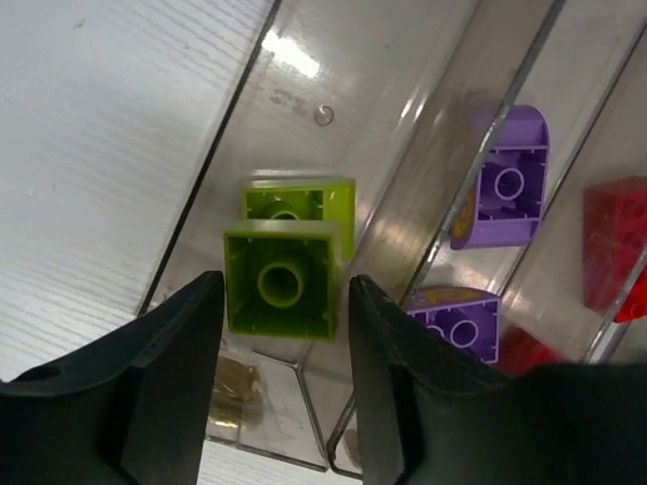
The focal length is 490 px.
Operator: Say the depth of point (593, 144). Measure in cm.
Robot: 23.1 cm.
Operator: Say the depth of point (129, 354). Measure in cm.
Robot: 8.4 cm.
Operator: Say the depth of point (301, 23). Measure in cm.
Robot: 18.9 cm.
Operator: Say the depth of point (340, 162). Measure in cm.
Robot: 20.6 cm.
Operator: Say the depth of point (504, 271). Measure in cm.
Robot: 23.9 cm.
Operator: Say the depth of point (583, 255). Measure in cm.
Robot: 24.3 cm.
